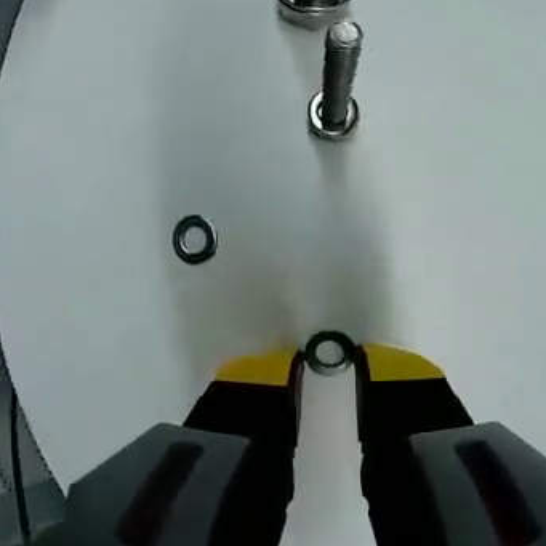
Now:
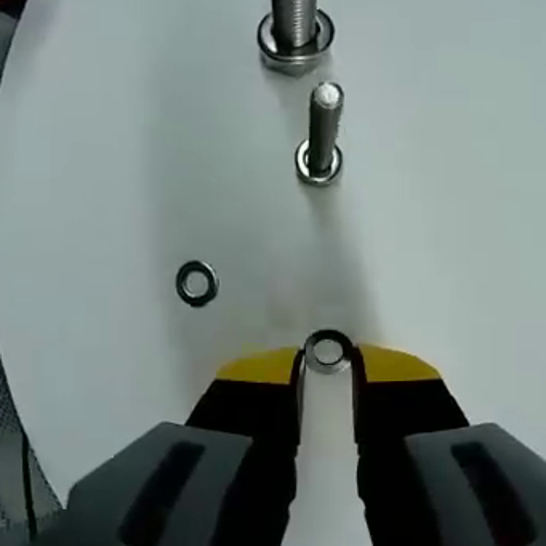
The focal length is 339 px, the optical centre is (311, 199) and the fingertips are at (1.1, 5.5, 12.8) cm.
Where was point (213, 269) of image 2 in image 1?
[213, 224]
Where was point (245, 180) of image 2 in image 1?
[254, 133]
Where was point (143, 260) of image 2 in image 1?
[143, 220]
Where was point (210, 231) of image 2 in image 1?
[213, 188]
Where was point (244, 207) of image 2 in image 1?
[250, 161]
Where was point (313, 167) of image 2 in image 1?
[326, 119]
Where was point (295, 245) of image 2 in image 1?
[302, 203]
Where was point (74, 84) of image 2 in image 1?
[85, 40]
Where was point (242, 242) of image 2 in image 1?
[246, 198]
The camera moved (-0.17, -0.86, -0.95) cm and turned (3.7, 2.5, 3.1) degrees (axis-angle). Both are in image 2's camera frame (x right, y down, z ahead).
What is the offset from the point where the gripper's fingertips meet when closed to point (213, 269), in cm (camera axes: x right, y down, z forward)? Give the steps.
Match in image 1: (213, 224)
Lens distortion: too large to triangulate
Depth ~ 13.7 cm
Right of the camera ~ -4.1 cm
Down from the camera ~ 2.9 cm
Offset = (right, down, depth) - fingertips = (-4.1, 2.9, 13.7) - (1.1, 5.5, 12.8) = (-5.2, -2.6, 0.9) cm
Between the fingers? no
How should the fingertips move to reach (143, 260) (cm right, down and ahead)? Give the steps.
Match in image 1: (143, 220)
Lens distortion: too large to triangulate
Depth ~ 13.8 cm
Right of the camera ~ -7.6 cm
Down from the camera ~ 2.7 cm
Offset = (right, down, depth) - fingertips = (-7.6, 2.7, 13.8) - (1.1, 5.5, 12.8) = (-8.7, -2.8, 1.0) cm
Between the fingers? no
